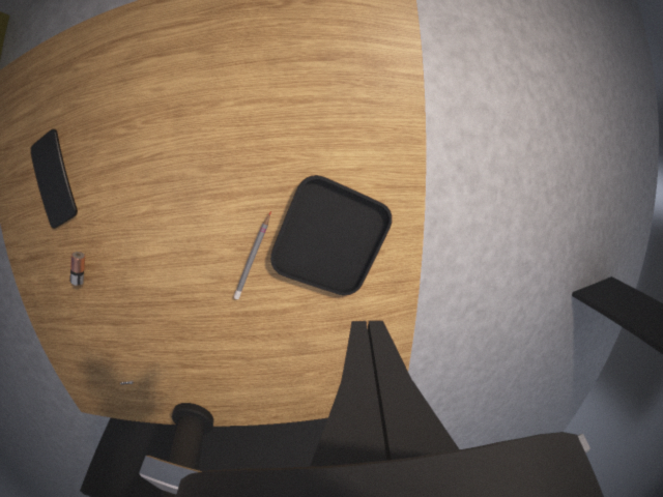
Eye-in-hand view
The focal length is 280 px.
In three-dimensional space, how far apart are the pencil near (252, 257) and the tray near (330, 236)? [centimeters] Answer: Roughly 11.6 cm.
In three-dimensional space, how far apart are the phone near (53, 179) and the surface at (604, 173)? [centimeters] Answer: Roughly 279.5 cm.
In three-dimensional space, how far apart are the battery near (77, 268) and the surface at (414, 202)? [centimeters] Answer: Roughly 55.0 cm.
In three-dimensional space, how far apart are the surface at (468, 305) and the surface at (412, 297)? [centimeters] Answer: Roughly 117.0 cm.
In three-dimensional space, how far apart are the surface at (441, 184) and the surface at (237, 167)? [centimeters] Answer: Roughly 104.7 cm.
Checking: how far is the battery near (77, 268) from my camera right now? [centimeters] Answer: Roughly 32.2 cm from the viewpoint.
